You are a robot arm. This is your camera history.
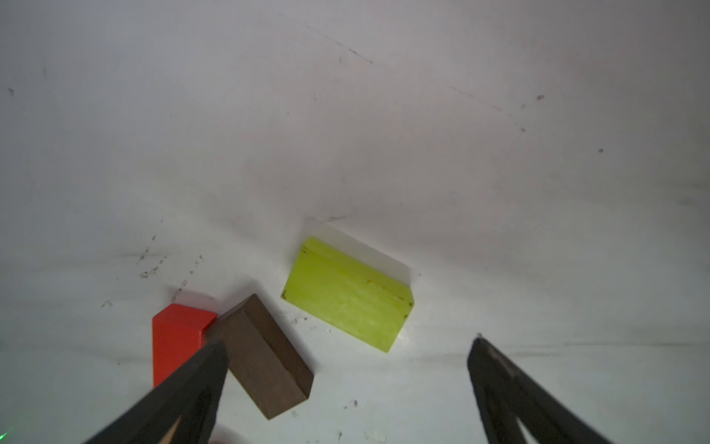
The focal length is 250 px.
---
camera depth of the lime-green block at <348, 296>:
12.1 centimeters
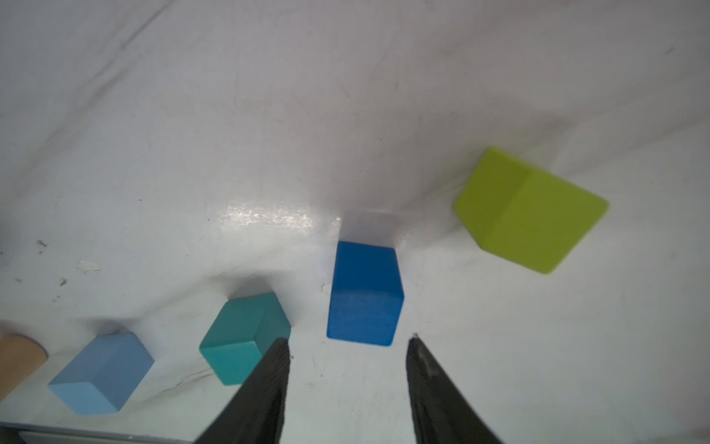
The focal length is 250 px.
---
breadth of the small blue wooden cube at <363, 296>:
2.9 centimeters
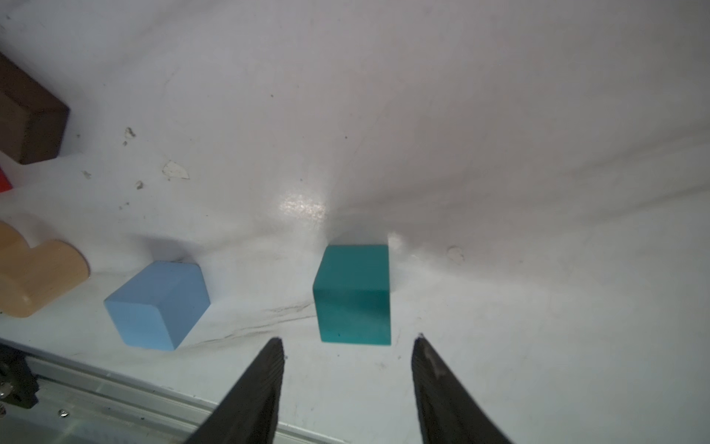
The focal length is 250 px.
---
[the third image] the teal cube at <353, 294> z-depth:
9.8 centimeters
